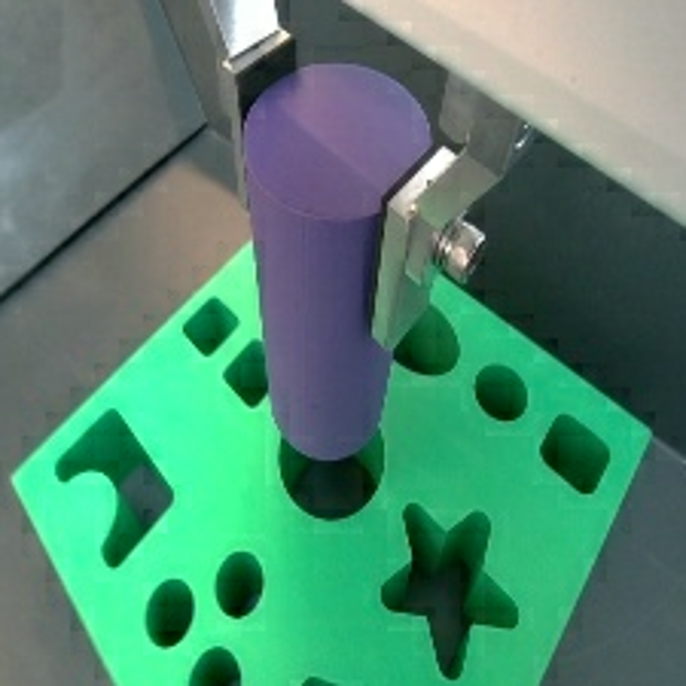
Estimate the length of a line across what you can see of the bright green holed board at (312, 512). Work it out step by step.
True size: about 24.5 cm
Endpoints: (83, 408), (562, 627)
Apparent size = sqrt((562 - 83)^2 + (627 - 408)^2) = 527 px
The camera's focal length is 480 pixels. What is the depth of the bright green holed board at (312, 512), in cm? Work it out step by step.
Depth = focal length * true size / apparent size = 480 * 24.5 / 527 = 22.3 cm
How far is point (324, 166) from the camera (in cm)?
12.2
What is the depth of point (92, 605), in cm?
21.2
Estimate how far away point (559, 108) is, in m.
0.07
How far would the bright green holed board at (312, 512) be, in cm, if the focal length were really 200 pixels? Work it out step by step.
Depth = focal length * true size / apparent size = 200 * 24.5 / 527 = 9.3 cm
